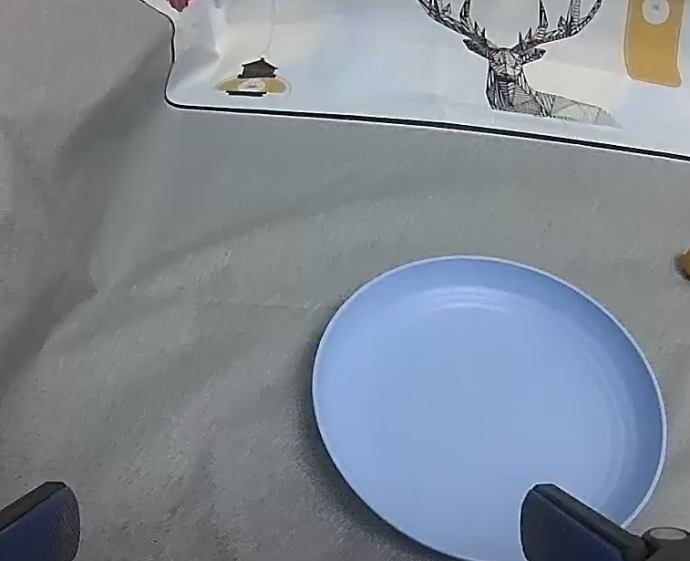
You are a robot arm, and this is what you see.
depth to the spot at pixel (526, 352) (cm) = 38.6
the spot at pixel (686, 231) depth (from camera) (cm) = 48.1
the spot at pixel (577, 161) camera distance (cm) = 52.6
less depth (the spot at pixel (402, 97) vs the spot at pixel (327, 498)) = spot at pixel (327, 498)
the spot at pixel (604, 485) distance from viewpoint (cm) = 32.9
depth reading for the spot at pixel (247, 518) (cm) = 31.0
